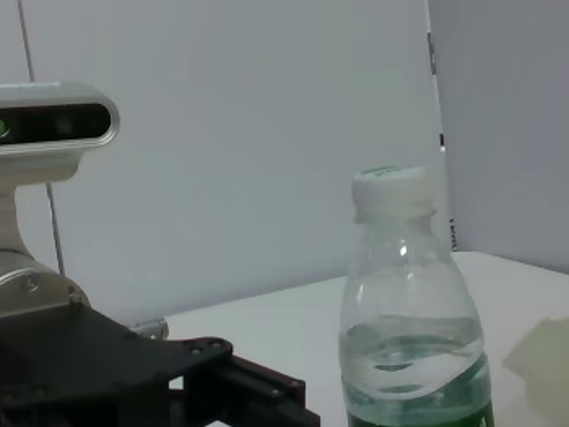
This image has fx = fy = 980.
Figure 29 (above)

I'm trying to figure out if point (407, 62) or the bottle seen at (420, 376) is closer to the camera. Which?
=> bottle seen at (420, 376)
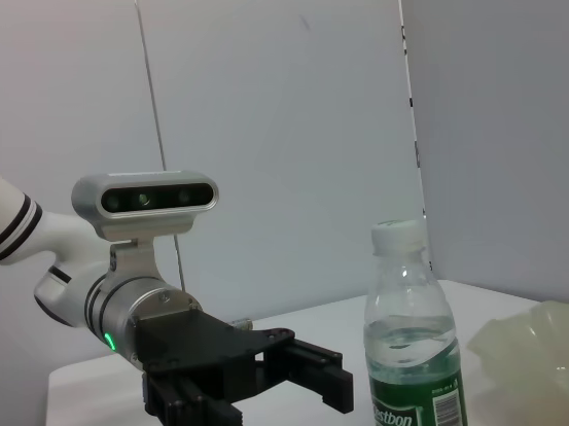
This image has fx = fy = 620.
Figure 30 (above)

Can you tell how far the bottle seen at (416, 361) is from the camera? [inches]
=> 14.8
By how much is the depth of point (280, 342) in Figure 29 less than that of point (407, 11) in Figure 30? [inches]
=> 7.0
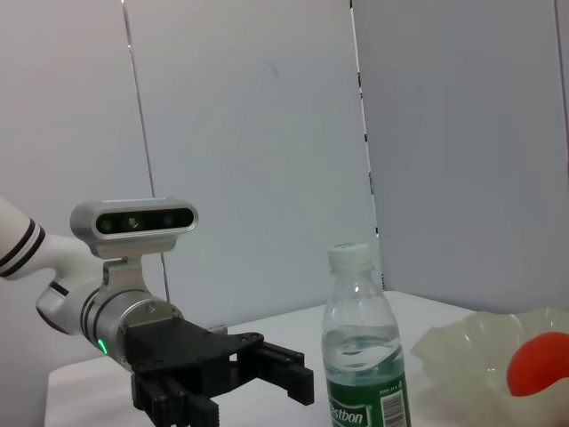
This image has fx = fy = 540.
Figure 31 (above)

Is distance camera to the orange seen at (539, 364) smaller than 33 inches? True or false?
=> True
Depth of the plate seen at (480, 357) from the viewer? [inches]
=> 22.0
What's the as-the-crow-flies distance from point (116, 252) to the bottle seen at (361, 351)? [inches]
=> 7.4
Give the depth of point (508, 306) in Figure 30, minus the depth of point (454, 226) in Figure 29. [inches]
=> -9.9
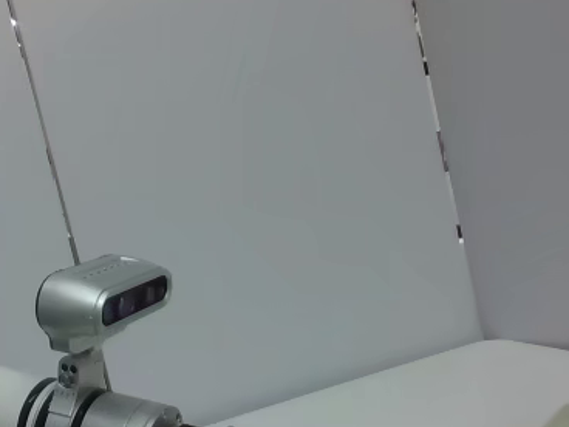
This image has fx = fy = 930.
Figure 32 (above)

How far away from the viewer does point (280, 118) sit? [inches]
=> 37.4
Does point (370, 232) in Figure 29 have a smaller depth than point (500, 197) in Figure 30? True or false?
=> True
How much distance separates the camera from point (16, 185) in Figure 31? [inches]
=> 30.6
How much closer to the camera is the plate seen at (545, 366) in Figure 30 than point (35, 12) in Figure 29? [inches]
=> 11.9
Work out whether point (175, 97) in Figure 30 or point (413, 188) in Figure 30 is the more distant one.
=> point (413, 188) in Figure 30
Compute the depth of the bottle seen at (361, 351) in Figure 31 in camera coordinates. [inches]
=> 15.1
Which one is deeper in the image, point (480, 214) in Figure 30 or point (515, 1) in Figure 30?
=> point (480, 214) in Figure 30
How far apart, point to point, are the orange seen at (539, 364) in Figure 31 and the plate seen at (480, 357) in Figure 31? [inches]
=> 4.3
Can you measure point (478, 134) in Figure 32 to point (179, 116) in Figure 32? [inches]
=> 11.9
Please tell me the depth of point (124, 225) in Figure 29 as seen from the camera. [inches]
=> 35.4
